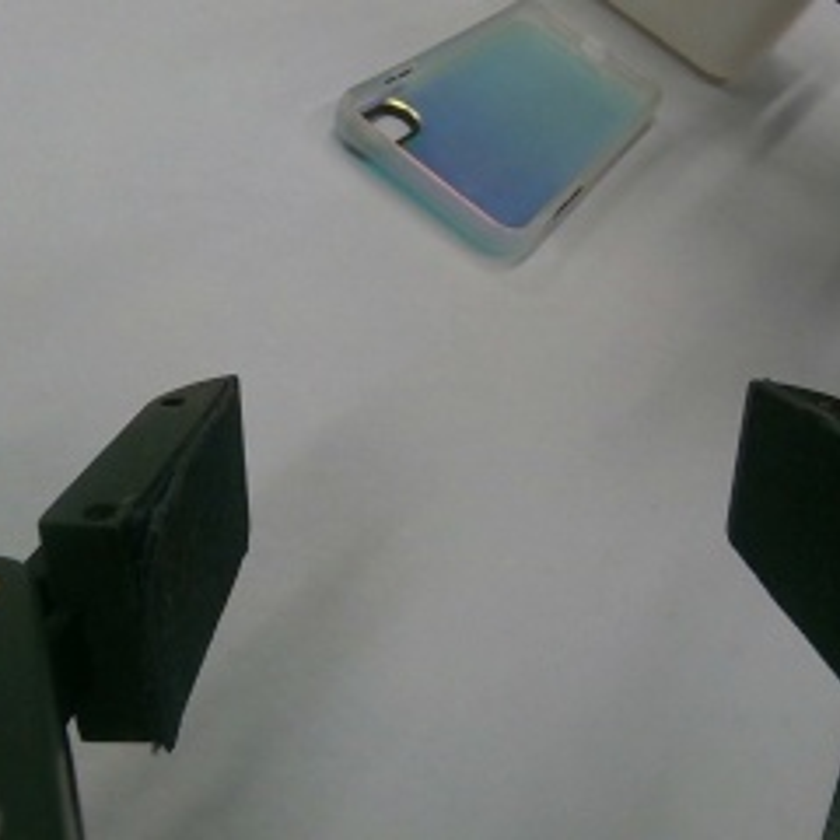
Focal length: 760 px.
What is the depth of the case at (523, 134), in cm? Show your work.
Actual span ≈ 8.1 cm
Endpoints: (422, 53), (589, 187)
Span in pixels = sqrt((589 - 422)^2 + (187 - 53)^2) = 214 px
Depth = focal length * actual span / span in pixels = 760 * 8.1 / 214 = 28.8 cm
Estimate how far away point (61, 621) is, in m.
0.068
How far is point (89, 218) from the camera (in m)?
0.192
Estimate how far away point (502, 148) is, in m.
0.269
